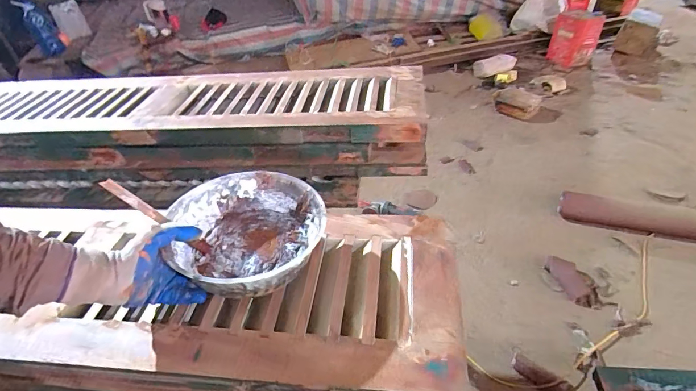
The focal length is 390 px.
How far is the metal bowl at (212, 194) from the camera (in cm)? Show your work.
Endpoints: (166, 217), (327, 217)
Actual span ≈ 21.9 cm
Span in pixels = 327 − 166 = 161 px
Depth = focal length × actual span ÷ span in pixels = 390 × 21.9 ÷ 161 = 53.0 cm
